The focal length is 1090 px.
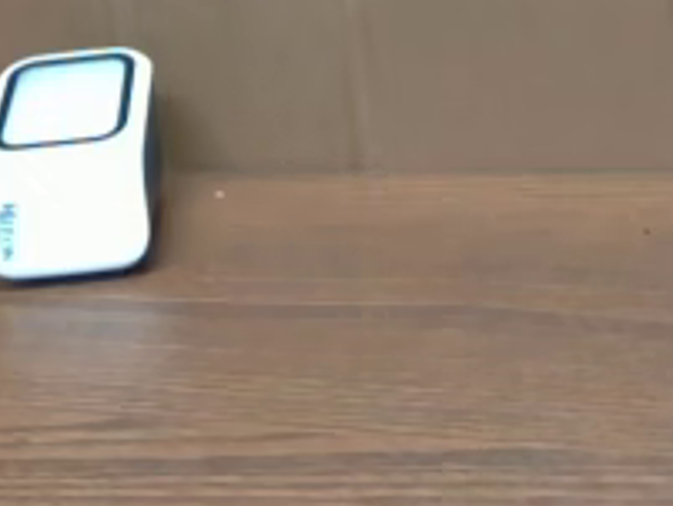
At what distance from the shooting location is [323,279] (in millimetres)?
535

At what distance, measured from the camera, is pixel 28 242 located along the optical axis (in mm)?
543

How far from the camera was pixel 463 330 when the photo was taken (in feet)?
1.590

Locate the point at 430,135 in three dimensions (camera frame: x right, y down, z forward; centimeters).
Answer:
(5.5, -6.9, 63.5)

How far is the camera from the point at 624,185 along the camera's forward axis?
0.601 metres

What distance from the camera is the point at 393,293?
1.701 feet

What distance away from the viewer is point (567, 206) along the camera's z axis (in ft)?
1.909

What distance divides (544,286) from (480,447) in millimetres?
125

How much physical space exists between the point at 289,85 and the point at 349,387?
9.74 inches

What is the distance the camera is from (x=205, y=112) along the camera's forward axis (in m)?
0.666

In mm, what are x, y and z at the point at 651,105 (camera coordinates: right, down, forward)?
(172, -81, 593)

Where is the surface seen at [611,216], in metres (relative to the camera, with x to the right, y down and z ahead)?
(0.143, -0.020, 0.569)

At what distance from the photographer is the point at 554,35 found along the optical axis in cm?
58.8

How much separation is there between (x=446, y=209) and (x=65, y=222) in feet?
0.668

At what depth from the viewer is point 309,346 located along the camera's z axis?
1.584 ft
